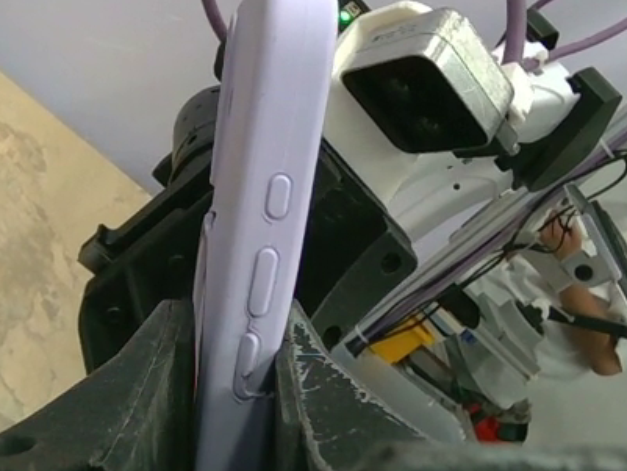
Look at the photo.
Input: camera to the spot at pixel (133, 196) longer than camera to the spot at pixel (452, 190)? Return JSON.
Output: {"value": true}
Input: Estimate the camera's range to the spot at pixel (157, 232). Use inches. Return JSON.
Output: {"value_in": 8.9}
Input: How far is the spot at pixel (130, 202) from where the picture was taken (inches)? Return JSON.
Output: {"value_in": 29.8}
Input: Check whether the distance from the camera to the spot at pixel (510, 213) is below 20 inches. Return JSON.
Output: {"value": false}
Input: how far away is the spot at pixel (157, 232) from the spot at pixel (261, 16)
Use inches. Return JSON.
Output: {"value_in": 5.4}
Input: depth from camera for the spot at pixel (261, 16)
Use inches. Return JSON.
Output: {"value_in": 3.9}
